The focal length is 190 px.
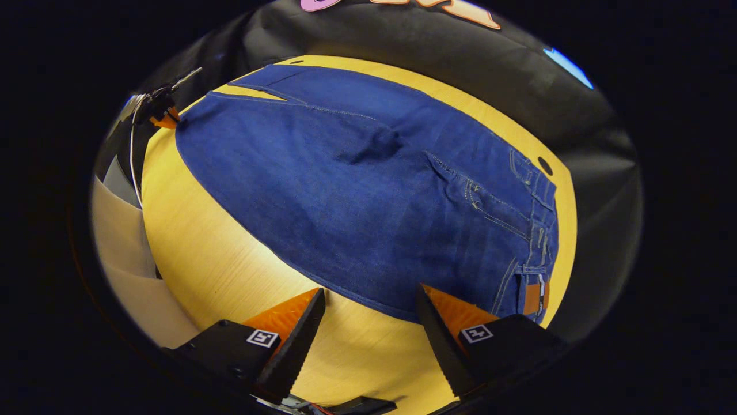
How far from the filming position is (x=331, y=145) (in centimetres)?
19.9

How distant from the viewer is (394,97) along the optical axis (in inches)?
10.36

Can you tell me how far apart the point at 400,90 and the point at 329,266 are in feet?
1.169

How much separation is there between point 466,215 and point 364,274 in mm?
122

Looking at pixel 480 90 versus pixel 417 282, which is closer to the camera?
pixel 417 282

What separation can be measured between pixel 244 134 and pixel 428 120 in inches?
10.97

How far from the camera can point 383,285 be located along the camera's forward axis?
0.148m

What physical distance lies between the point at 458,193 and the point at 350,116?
176mm

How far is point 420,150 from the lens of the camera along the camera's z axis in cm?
20.7

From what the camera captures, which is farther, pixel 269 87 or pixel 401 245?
pixel 269 87

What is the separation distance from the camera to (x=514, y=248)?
159 millimetres

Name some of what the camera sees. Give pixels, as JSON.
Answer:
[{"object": "waist", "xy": [532, 242]}]

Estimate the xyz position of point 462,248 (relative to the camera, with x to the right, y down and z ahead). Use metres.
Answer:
(0.090, 0.040, 0.161)

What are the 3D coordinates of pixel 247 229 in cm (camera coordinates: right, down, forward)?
(-12.6, 2.0, 16.1)

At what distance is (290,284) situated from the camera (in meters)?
0.149

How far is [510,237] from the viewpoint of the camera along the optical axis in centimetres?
16.5

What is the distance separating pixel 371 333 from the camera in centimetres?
13.4
